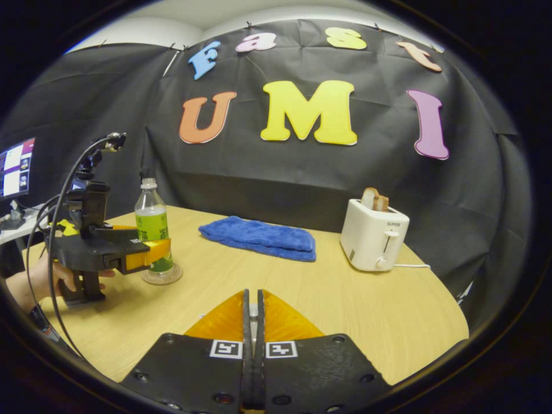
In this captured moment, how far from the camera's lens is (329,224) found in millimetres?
662

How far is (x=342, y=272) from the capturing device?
40.3cm

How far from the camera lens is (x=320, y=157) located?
61.0cm

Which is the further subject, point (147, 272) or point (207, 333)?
point (147, 272)

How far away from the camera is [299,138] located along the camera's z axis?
2.044ft

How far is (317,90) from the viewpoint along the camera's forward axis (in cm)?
55.0

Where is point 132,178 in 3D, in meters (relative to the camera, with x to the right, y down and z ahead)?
(-0.798, -0.192, 0.780)

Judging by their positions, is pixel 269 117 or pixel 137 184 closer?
pixel 269 117

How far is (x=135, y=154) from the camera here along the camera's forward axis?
2.499ft

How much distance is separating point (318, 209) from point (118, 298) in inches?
25.99

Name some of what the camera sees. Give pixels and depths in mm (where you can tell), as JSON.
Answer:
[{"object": "monitor", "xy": [11, 169]}, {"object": "white toaster", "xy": [373, 236], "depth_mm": 373}, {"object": "folded blue towel", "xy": [258, 237], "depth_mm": 528}, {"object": "bottle", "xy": [153, 230], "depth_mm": 274}, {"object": "wooden table", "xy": [347, 310], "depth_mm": 263}]

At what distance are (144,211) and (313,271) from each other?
0.390m

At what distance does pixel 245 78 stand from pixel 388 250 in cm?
92.4

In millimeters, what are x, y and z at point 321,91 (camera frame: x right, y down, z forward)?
(184, -495, 545)

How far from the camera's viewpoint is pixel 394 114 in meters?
0.454

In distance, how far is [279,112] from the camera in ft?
2.054

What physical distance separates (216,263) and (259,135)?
55.0 cm

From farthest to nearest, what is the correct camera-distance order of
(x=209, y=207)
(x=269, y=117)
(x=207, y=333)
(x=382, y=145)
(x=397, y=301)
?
(x=209, y=207) → (x=269, y=117) → (x=382, y=145) → (x=397, y=301) → (x=207, y=333)
